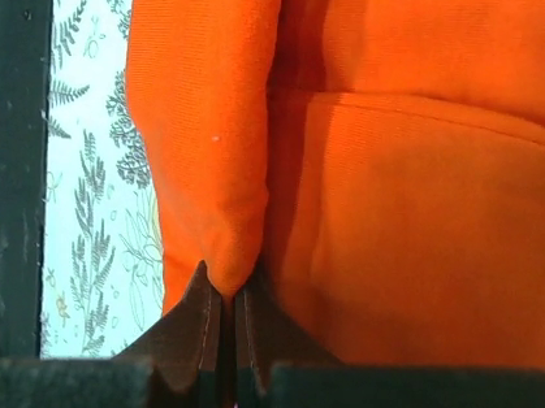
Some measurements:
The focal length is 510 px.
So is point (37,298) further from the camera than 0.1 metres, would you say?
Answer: yes
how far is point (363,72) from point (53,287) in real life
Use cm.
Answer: about 20.4 centimetres
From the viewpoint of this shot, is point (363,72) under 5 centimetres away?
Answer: no
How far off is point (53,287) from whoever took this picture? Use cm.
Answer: about 25.5 centimetres
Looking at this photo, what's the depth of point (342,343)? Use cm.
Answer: about 12.1 centimetres
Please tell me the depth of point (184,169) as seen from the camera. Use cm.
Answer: about 12.0 centimetres
